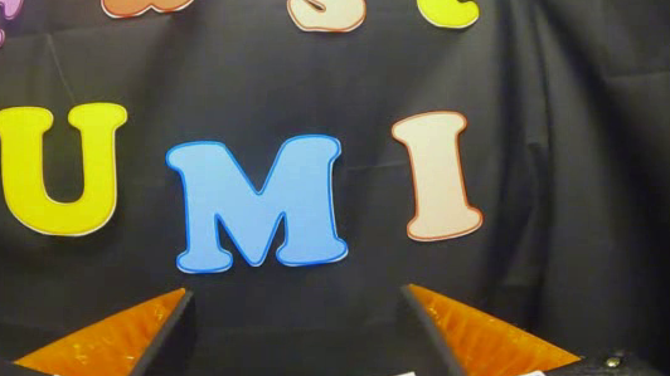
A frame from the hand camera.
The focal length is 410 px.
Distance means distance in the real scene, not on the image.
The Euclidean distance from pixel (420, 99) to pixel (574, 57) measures 35 cm.
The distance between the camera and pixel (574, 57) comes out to 71 cm.
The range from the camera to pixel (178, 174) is 76 cm.
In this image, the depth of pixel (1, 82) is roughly 67 cm.
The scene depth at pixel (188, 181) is 76 cm.
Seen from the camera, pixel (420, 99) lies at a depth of 83 cm.
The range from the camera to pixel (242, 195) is 78 cm.
